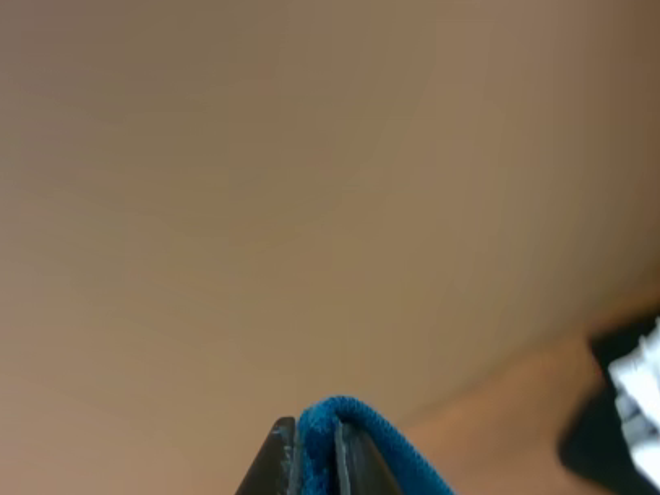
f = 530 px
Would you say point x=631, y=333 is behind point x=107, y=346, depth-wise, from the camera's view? yes
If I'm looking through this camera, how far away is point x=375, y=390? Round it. 0.69 m
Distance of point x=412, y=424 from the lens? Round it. 0.75 m
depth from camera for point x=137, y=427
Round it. 0.63 m
